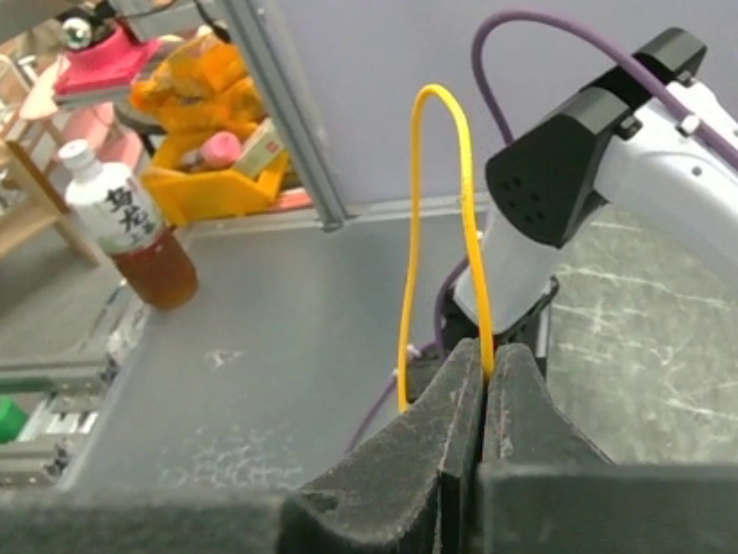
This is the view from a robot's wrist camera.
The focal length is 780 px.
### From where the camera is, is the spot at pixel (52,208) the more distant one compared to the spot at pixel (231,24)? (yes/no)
yes

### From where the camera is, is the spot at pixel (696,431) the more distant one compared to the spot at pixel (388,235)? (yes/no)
no

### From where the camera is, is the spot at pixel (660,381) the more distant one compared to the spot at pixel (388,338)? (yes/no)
no

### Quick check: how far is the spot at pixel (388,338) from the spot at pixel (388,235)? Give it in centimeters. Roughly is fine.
18 cm

